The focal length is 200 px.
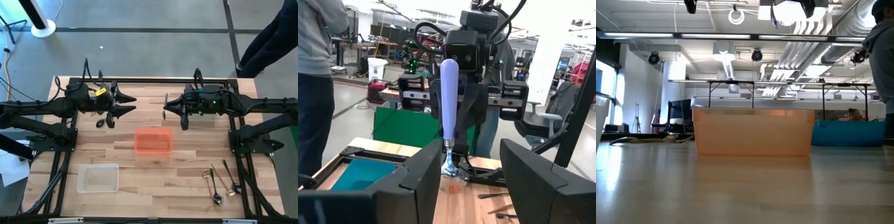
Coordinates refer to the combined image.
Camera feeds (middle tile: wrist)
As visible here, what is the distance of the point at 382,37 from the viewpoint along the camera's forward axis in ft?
16.990

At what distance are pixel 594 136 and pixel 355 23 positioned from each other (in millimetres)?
6032

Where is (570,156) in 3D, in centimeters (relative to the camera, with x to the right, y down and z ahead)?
(40.5, 14.5, 63.6)

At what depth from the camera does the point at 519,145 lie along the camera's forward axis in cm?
9.5

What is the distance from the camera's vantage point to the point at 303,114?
114.1 centimetres

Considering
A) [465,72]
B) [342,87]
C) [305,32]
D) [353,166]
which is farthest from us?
[342,87]

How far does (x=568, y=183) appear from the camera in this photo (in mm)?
59

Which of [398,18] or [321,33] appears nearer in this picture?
[321,33]

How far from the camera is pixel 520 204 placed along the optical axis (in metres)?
0.081

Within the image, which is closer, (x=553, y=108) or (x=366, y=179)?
(x=366, y=179)

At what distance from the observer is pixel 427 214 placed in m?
0.073

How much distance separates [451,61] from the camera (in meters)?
0.218

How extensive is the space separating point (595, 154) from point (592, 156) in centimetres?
12.3

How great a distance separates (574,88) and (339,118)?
327.1 cm

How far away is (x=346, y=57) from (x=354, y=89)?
4.775 ft

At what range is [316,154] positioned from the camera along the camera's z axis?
4.038 feet

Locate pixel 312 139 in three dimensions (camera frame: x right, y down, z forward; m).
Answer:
(-0.785, 0.158, 1.194)
